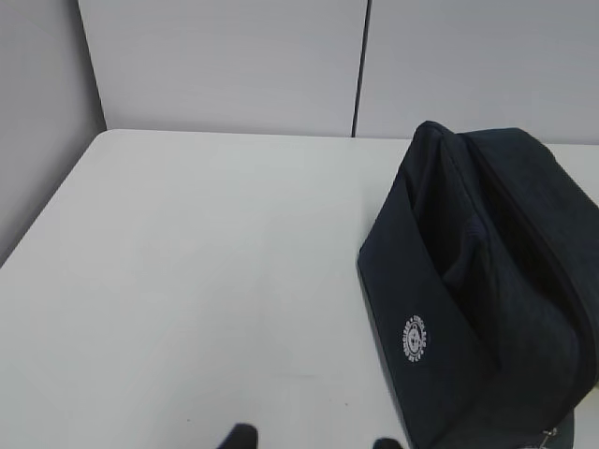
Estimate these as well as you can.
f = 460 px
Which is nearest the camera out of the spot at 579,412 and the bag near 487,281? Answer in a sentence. The bag near 487,281 is the nearer one.
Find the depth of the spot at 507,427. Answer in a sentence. The camera is 29.7 cm from the spot at 507,427.
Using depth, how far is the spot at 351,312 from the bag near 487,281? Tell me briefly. 16.8 cm or so.
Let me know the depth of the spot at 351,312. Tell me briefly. 43.3 cm.
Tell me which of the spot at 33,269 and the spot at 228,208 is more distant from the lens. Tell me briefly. The spot at 228,208, by depth.
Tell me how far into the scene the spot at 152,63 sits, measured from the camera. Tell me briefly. Around 61.5 cm.
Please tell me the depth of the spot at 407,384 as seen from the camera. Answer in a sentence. The spot at 407,384 sits about 35.7 cm away.
